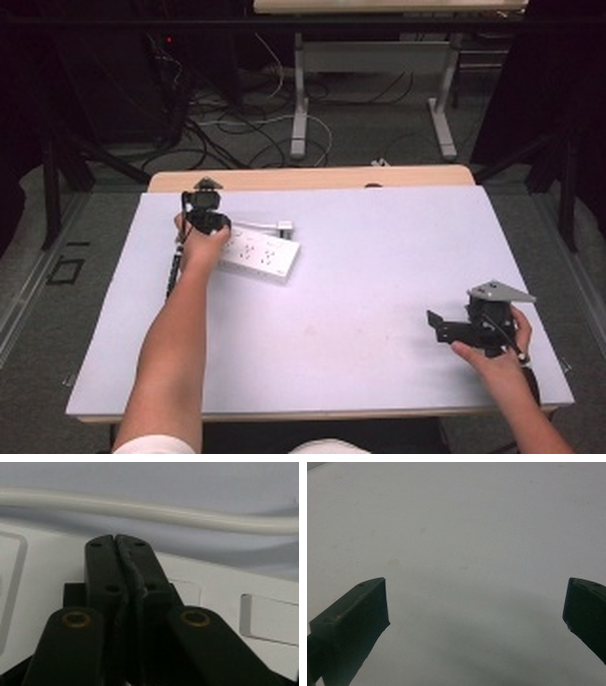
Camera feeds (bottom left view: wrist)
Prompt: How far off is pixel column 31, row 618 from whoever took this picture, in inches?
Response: 4.0 inches

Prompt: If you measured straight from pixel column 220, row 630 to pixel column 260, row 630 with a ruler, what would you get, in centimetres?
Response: 5.1 centimetres

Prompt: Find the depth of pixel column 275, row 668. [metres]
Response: 0.120 metres

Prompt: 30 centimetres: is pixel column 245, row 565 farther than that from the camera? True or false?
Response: False

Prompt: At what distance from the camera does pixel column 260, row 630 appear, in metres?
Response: 0.121 metres

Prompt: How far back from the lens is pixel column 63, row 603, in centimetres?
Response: 8.6 centimetres

